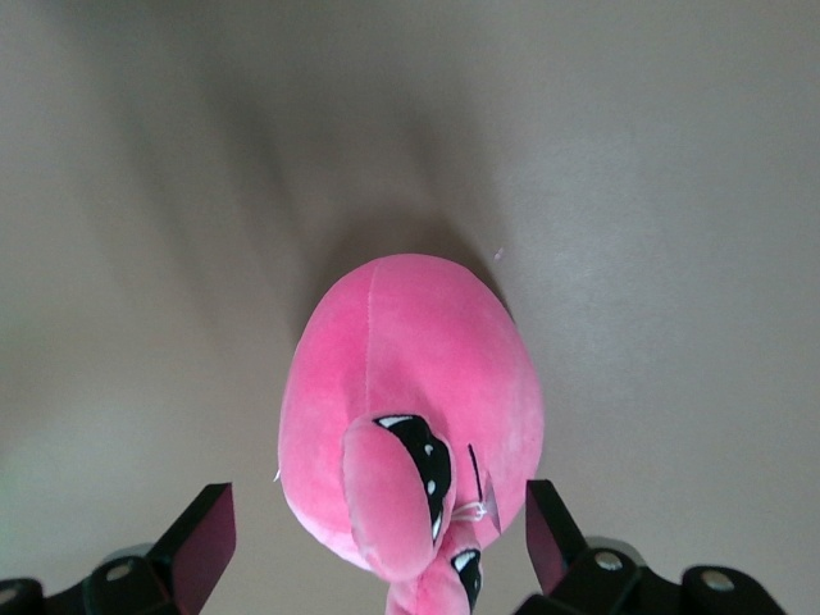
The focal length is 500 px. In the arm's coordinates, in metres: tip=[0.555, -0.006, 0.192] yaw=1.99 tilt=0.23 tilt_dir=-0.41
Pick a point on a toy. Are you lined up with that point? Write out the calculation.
Toy: at (411, 428)
Where the gripper would land: (396, 445)
Gap right in the image ≈ 0.004 m
Gap up in the image ≈ 0.001 m
Image right, in the arm's axes = (cos(yaw), sin(yaw)) = (cos(1.99), sin(1.99)) = (-0.407, 0.913)
Image up, in the arm's axes = (-sin(yaw), cos(yaw)) = (-0.913, -0.407)
Move = gap right · image right + gap up · image up = 0.004 · (-0.407, 0.913) + 0.001 · (-0.913, -0.407) = (-0.003, 0.003) m
Goal = tip + move = (0.555, -0.006) + (-0.003, 0.003) = (0.552, -0.003) m
Distance to move = √((-0.003)² + 0.003²) = 0.004 m
Lined up (within 0.02 m)? 0.004 < 0.02, so yes
